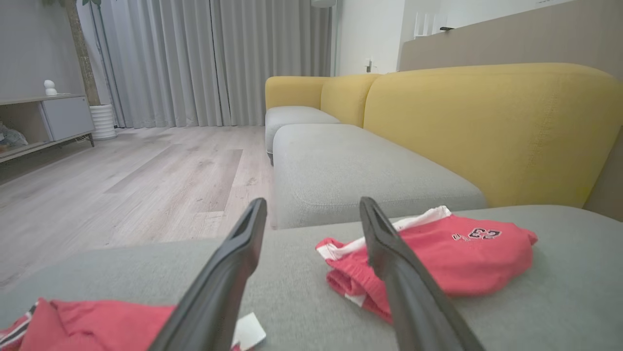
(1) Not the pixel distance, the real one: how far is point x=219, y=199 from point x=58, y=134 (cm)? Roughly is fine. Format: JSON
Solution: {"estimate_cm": 167}
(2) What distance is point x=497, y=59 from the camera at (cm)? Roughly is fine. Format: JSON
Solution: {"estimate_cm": 97}
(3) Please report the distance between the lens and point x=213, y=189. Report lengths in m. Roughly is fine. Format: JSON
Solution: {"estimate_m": 1.40}
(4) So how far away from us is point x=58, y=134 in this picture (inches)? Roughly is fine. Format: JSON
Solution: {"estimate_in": 71}
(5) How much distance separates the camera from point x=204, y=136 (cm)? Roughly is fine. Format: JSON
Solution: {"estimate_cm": 271}
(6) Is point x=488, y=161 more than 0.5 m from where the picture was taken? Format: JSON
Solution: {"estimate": true}
